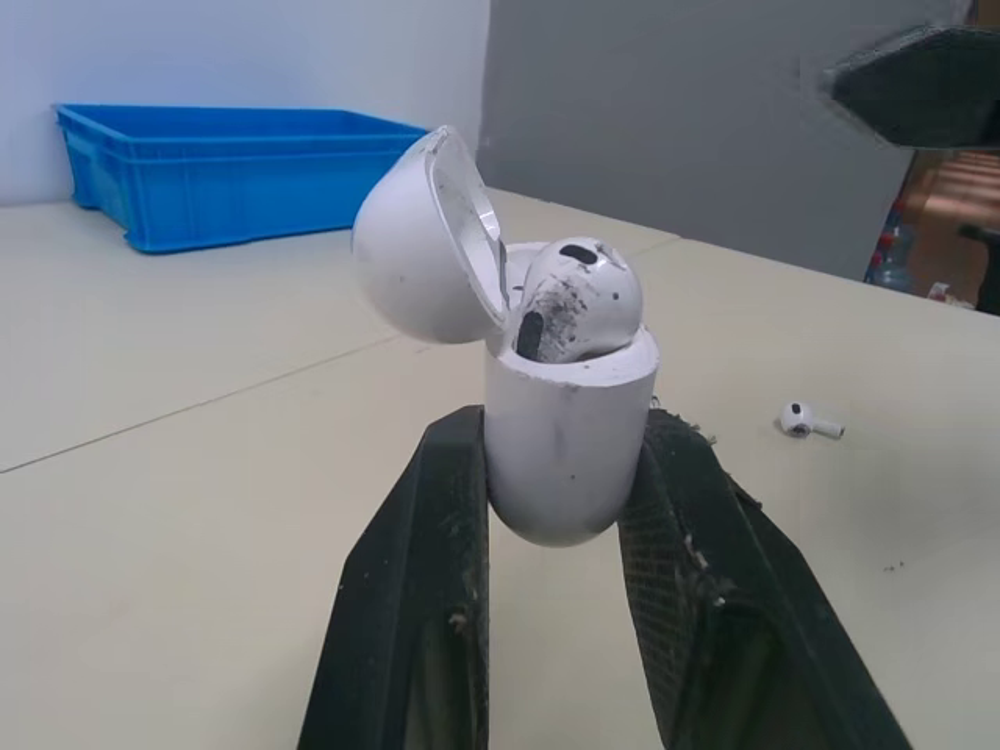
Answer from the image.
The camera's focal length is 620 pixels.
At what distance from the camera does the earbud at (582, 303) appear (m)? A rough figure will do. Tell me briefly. From the lens, the earbud at (582, 303) is about 0.07 metres away.
